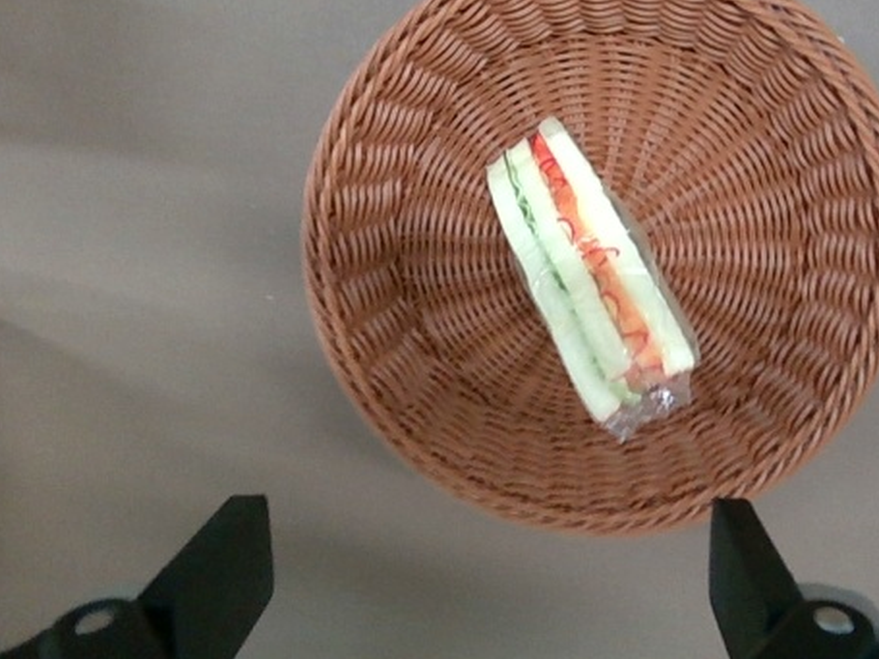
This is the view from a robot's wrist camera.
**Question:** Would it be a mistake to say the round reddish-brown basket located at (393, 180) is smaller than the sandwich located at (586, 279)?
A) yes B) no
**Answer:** A

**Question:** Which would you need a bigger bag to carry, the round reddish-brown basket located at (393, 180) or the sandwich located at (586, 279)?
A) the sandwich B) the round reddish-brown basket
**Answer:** B

